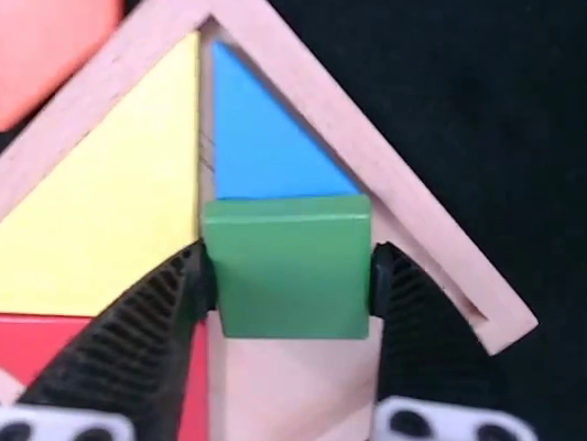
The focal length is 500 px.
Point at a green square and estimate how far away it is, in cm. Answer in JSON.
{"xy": [290, 258], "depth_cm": 11.4}
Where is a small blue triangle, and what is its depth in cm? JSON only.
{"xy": [268, 159], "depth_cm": 11.4}
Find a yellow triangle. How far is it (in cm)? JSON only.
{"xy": [113, 211], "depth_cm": 11.9}
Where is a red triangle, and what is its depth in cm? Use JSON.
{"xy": [20, 343], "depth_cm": 13.1}
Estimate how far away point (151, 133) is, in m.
0.11
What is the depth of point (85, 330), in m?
0.10
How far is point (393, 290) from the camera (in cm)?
10.3
